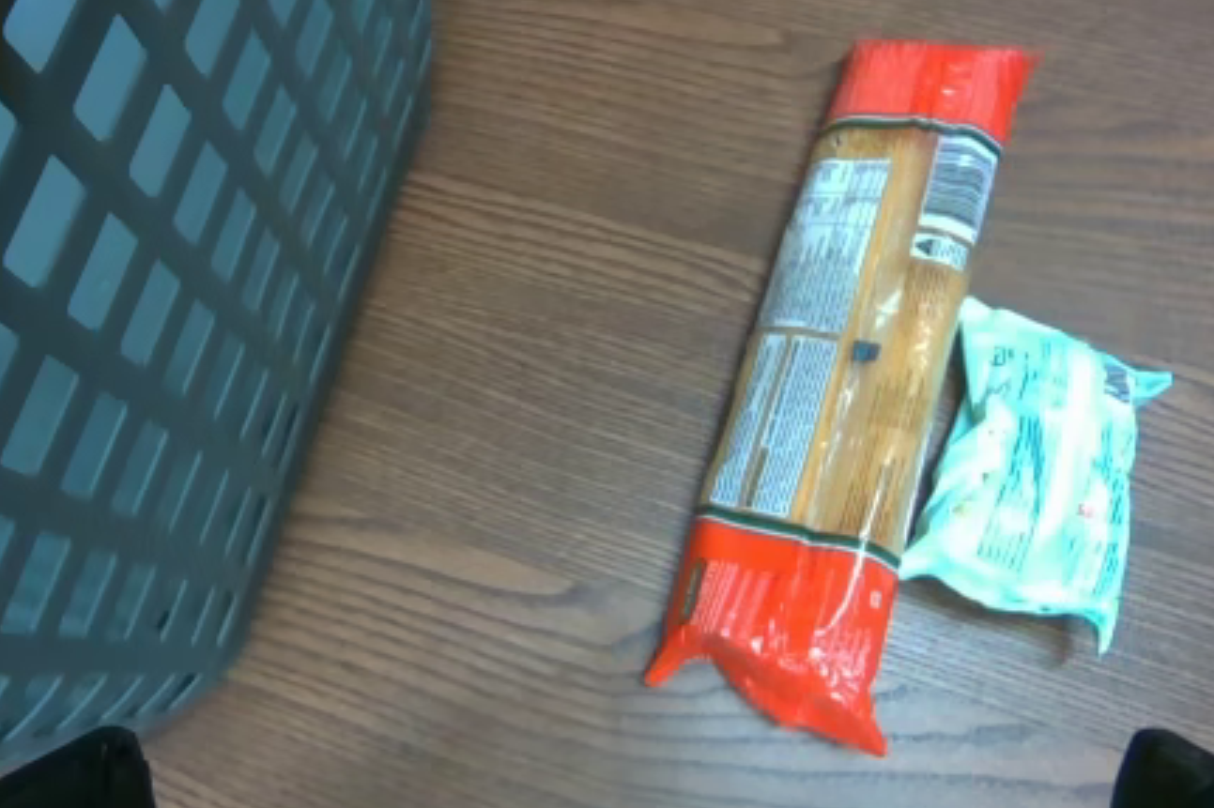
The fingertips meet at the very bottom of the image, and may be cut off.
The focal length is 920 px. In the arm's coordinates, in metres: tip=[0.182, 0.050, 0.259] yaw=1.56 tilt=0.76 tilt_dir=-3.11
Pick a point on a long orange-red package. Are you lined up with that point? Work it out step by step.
Long orange-red package: pixel (790, 570)
Where the gripper would land if lowered straight down: (639, 751)
Gap right in the image ≈ 0.055 m
Gap up in the image ≈ 0.064 m
Image right, in the arm's axes = (cos(yaw), sin(yaw)) = (cos(1.56), sin(1.56)) = (0.011, 1.000)
Image up, in the arm's axes = (-sin(yaw), cos(yaw)) = (-1.000, 0.011)
Move = gap right × image right + gap up × image up = 0.055 × (0.011, 1.000) + 0.064 × (-1.000, 0.011) = (-0.063, 0.056) m
Goal = tip + move = (0.182, 0.050) + (-0.063, 0.056) = (0.119, 0.106) m
Length of the move = √((-0.063)² + 0.056²) = 0.084 m
Lined up (within 0.02 m)? 0.084 ≥ 0.02, so no
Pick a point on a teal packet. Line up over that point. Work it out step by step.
Teal packet: pixel (1021, 539)
Where the gripper would land if lowered straight down: (639, 751)
Gap right in the image ≈ 0.140 m
Gap up in the image ≈ 0.076 m
Image right, in the arm's axes = (cos(yaw), sin(yaw)) = (cos(1.56), sin(1.56)) = (0.011, 1.000)
Image up, in the arm's axes = (-sin(yaw), cos(yaw)) = (-1.000, 0.011)
Move = gap right × image right + gap up × image up = 0.140 × (0.011, 1.000) + 0.076 × (-1.000, 0.011) = (-0.074, 0.141) m
Goal = tip + move = (0.182, 0.050) + (-0.074, 0.141) = (0.108, 0.191) m
Length of the move = √((-0.074)² + 0.141²) = 0.159 m
Lined up before moving (within 0.02 m)? 0.159 ≥ 0.02, so no
